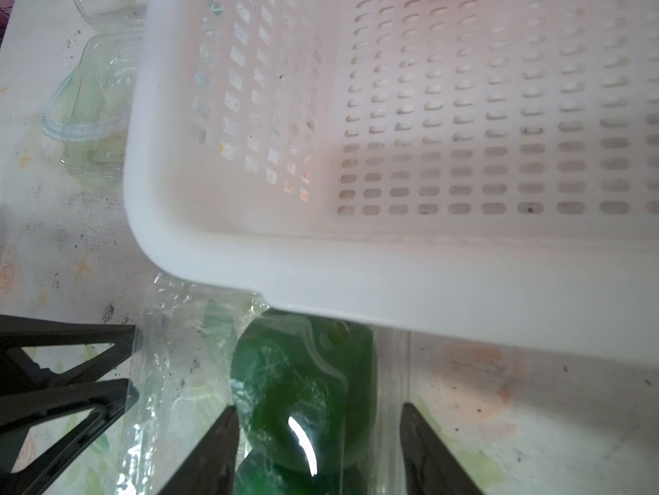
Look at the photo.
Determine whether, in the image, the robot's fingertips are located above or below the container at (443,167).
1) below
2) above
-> 1
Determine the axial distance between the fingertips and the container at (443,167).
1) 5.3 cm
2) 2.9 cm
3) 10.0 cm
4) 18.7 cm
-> 3
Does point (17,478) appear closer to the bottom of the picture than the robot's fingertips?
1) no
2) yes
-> 2
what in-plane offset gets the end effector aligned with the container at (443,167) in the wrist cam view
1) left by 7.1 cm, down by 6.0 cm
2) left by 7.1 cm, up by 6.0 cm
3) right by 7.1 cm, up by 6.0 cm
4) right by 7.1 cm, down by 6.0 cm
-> 3
